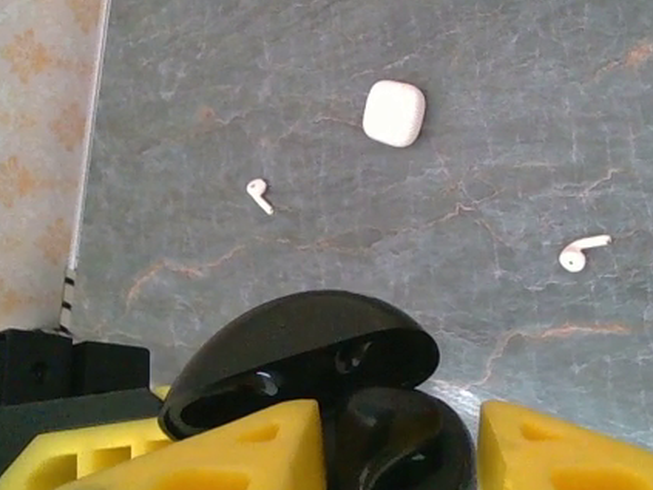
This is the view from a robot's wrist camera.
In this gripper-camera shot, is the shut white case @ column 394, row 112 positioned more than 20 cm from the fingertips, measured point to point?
yes
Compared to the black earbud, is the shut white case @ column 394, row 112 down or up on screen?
up
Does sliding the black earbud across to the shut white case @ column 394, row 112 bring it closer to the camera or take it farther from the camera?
farther
